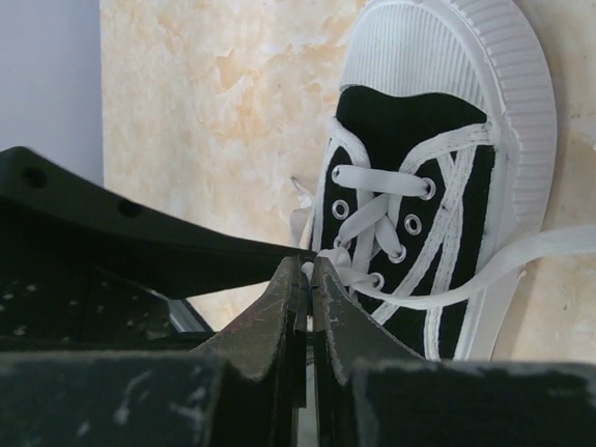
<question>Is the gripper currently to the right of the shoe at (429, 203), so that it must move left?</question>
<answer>No.</answer>
